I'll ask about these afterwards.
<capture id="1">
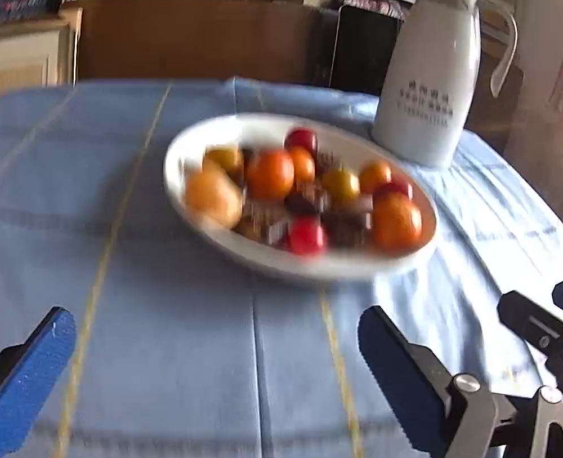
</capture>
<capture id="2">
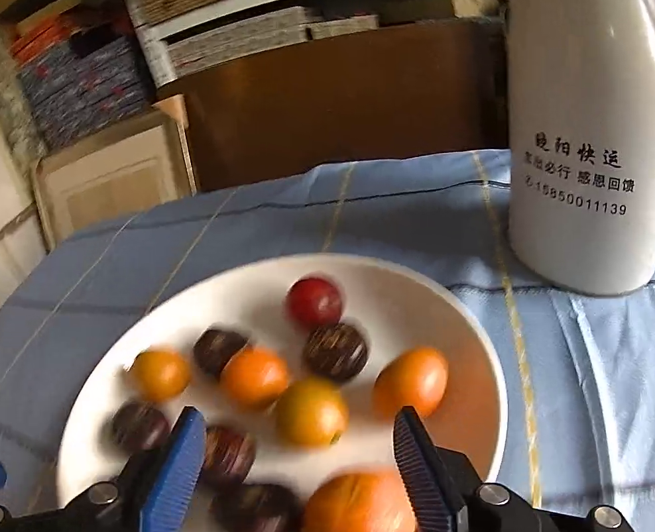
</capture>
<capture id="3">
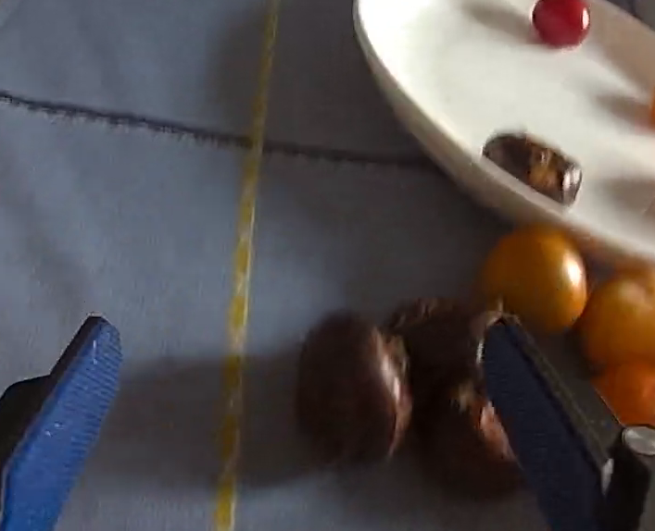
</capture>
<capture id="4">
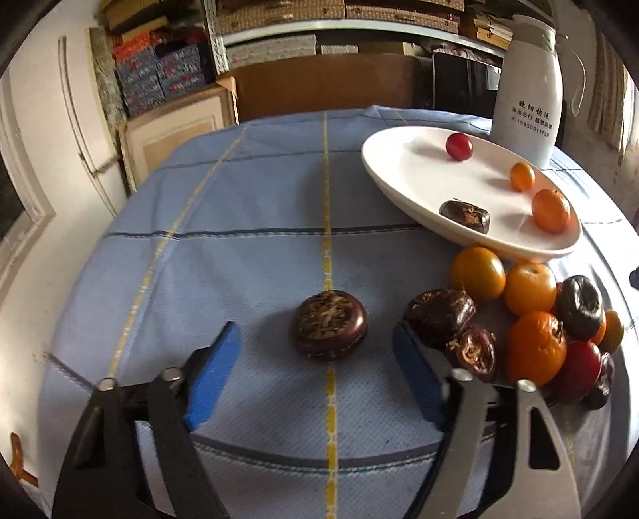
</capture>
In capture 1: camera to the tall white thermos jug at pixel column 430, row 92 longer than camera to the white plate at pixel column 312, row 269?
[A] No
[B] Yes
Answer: [B] Yes
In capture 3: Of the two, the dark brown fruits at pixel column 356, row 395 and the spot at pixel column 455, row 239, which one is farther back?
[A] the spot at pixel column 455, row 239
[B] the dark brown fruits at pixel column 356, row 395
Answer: [A] the spot at pixel column 455, row 239
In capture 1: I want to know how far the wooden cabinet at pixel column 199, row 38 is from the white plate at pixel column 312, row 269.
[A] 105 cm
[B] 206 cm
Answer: [A] 105 cm
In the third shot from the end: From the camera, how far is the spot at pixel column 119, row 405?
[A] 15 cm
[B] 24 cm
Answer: [B] 24 cm
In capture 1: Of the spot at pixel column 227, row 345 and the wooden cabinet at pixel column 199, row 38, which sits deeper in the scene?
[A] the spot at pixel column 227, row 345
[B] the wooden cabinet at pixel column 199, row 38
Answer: [B] the wooden cabinet at pixel column 199, row 38
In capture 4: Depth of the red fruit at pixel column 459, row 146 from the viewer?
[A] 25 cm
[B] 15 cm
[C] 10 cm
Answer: [A] 25 cm
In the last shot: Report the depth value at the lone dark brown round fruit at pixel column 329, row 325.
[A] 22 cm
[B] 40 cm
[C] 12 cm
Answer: [C] 12 cm
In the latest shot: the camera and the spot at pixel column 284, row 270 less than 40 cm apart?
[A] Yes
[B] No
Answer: [A] Yes
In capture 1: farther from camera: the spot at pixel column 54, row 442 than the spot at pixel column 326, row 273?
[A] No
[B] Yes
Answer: [A] No
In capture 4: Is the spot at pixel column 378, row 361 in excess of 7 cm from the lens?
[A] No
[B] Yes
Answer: [B] Yes
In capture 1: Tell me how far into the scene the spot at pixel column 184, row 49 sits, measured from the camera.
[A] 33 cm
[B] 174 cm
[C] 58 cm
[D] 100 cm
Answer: [D] 100 cm
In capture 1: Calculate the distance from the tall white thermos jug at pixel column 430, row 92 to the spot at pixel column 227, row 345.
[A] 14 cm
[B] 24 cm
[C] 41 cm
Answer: [C] 41 cm
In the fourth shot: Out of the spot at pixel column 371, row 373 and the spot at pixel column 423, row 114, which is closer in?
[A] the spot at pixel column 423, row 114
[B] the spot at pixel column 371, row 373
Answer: [B] the spot at pixel column 371, row 373
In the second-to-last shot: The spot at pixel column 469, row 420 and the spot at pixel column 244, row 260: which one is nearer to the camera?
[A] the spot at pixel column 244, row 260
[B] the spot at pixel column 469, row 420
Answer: [B] the spot at pixel column 469, row 420
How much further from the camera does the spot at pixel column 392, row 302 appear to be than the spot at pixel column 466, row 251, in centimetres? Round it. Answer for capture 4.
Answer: 2 cm
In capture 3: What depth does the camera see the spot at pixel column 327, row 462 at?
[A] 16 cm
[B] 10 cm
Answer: [A] 16 cm
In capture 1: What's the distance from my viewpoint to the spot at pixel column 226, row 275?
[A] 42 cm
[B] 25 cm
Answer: [B] 25 cm
